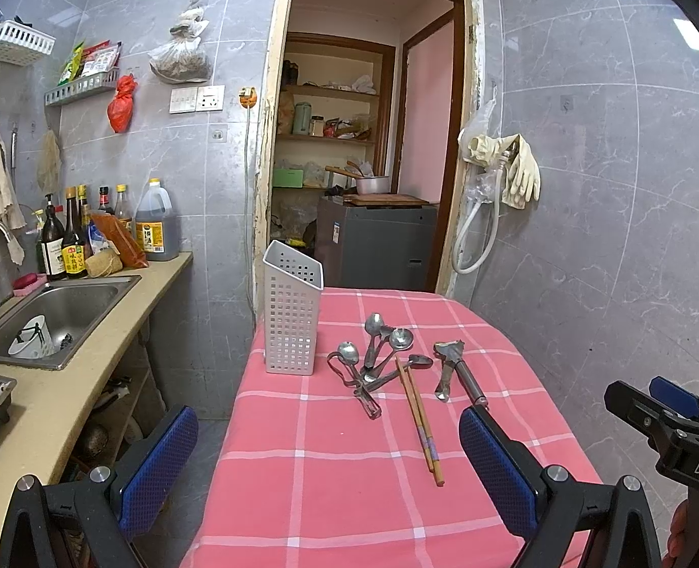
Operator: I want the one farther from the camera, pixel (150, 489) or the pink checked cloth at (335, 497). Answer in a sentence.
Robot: That would be the pink checked cloth at (335, 497).
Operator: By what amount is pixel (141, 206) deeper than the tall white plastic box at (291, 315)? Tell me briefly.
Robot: Looks like 37.2 centimetres.
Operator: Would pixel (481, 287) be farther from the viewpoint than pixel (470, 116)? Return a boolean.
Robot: True
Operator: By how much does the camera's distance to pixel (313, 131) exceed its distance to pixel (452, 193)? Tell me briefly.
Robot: Looks like 92.2 centimetres.
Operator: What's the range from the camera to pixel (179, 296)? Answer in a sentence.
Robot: The depth is 96.4 centimetres.
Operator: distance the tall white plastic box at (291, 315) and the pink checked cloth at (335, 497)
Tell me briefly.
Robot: Just about 23.2 centimetres.
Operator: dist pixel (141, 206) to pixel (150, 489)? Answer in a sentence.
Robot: I'd say 95.7 centimetres.
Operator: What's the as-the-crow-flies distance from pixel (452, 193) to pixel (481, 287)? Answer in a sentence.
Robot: I get 38.0 centimetres.
